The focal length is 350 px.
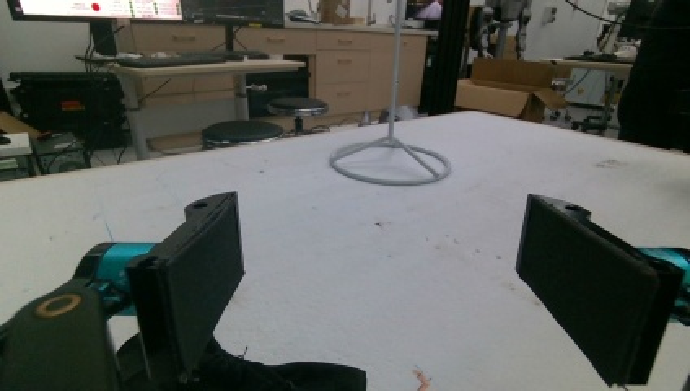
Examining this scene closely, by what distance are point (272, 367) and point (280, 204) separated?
0.567 ft

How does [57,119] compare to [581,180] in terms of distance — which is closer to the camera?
[581,180]

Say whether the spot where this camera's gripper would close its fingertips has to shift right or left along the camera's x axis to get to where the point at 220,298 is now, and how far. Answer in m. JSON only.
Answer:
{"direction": "left", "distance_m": 0.040}

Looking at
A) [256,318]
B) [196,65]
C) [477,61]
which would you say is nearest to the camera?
[256,318]

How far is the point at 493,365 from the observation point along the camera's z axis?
0.161 m

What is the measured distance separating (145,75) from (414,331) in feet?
4.416

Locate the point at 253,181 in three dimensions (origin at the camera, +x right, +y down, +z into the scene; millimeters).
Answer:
(-90, -14, 347)

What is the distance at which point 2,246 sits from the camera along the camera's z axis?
0.230 metres

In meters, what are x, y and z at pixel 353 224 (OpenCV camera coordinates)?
(0.007, 0.022, 0.277)

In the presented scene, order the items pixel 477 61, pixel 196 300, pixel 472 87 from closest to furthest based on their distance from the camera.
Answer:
pixel 196 300, pixel 472 87, pixel 477 61

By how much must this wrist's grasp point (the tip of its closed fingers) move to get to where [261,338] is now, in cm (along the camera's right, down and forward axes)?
(-5.0, 6.1, 5.6)

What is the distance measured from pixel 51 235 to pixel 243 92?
1855mm

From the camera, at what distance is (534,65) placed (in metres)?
2.009

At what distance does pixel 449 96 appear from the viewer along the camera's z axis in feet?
6.249

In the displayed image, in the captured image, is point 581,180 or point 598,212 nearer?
point 598,212

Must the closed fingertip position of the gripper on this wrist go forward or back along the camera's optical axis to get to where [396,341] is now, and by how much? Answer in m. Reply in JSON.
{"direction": "forward", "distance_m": 0.058}

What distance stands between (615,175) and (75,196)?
1.813 feet

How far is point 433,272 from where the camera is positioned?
0.222 meters

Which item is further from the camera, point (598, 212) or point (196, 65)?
point (196, 65)

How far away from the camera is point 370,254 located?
239 mm

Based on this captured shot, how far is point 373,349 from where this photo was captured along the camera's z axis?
16.6 cm

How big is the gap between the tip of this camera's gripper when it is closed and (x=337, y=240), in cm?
14.4

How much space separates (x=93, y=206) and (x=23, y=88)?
237.4cm

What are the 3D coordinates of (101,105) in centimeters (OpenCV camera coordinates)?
(-152.2, -56.6, 218.9)

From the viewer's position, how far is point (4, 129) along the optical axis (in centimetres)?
139.9

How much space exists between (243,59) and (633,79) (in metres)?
1.543

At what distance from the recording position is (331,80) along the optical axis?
298.2 centimetres
